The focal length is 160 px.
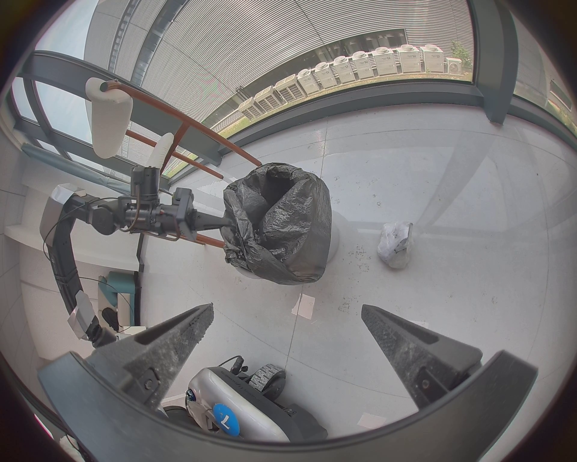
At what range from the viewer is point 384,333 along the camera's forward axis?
6.5cm

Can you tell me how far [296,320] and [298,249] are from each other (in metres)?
0.324

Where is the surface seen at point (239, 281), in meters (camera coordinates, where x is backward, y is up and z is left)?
(-0.643, -0.214, 0.211)

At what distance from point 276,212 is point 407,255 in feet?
1.003

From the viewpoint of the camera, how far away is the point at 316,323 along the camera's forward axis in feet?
1.381

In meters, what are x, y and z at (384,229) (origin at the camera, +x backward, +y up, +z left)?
(-0.352, 0.006, -0.242)

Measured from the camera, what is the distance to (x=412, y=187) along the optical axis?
1.158ft

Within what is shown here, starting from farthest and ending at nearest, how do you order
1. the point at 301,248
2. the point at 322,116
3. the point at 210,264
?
the point at 210,264, the point at 322,116, the point at 301,248

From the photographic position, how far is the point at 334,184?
0.489m

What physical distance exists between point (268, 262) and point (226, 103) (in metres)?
0.864

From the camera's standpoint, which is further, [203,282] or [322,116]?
[203,282]

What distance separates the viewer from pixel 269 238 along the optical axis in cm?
27.5

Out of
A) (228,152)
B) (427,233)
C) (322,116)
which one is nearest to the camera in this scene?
(427,233)

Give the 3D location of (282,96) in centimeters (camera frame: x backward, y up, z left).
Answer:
(-57.2, 61.4, 2.6)

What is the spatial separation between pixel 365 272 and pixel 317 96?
2.351 ft

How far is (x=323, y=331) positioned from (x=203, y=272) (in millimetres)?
748

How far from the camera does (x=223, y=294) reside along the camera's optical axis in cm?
68.7

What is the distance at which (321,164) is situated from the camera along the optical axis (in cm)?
53.3

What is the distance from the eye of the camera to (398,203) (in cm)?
37.0

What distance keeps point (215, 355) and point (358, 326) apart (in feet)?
2.493

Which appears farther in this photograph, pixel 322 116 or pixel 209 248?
pixel 209 248

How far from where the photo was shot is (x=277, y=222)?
0.272 meters

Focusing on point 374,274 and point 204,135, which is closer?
point 374,274
